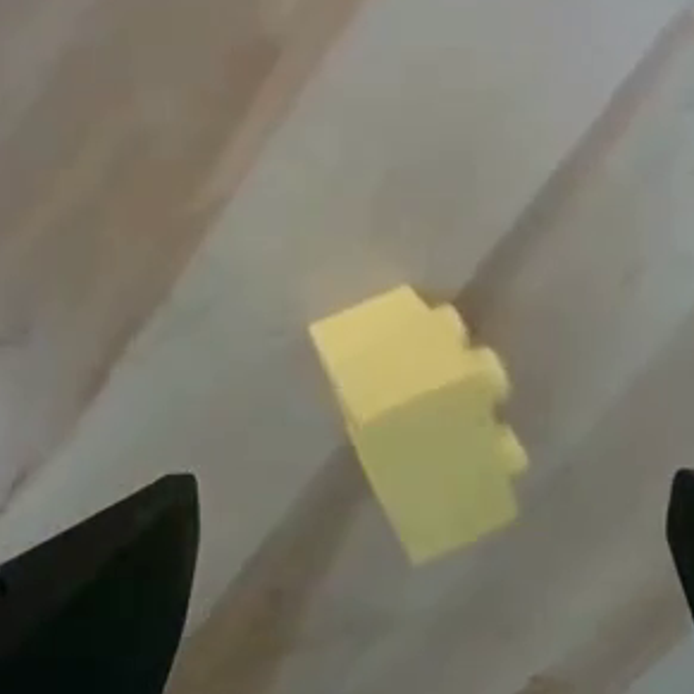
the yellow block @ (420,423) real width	2.5 centimetres
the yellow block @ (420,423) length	4.3 centimetres
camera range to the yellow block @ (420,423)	11.3 centimetres
